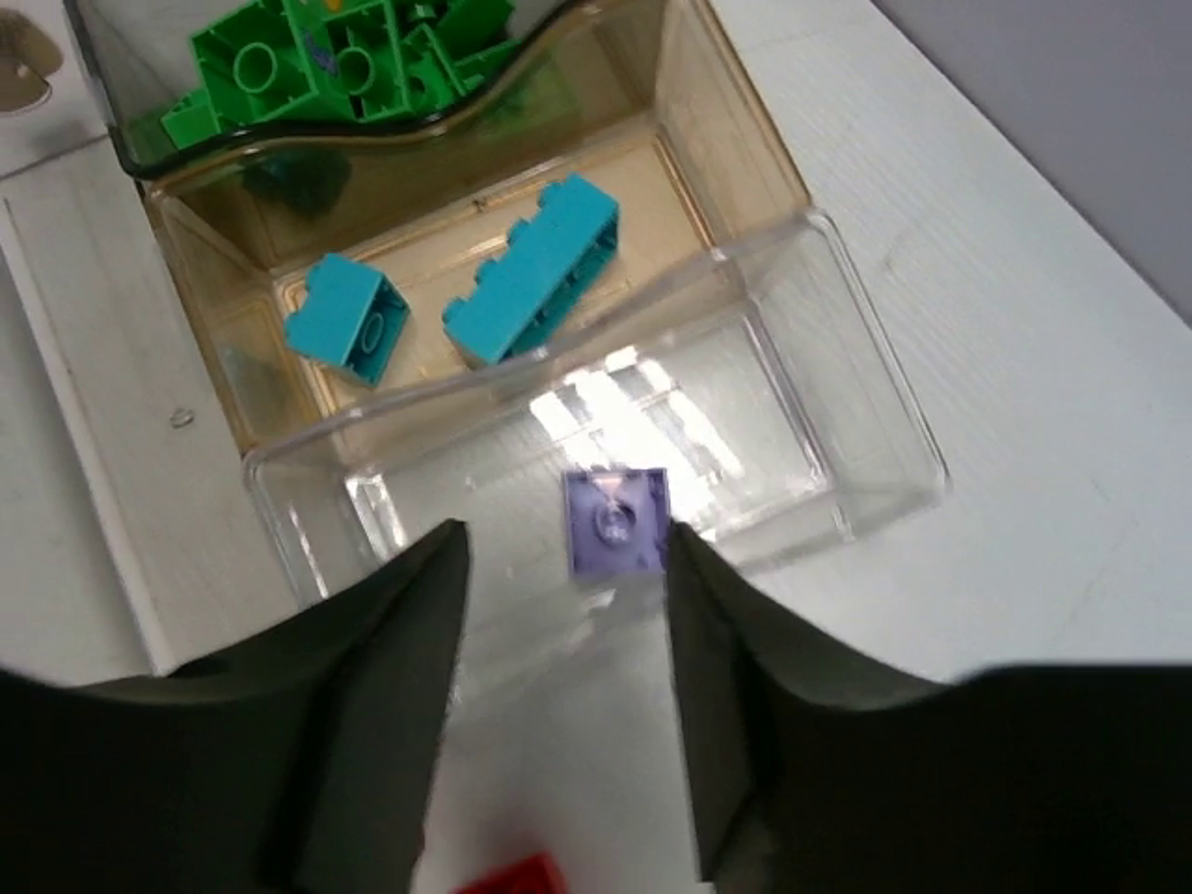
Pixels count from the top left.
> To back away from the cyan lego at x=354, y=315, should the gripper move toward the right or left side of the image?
right
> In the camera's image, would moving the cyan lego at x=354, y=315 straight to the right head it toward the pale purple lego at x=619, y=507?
yes
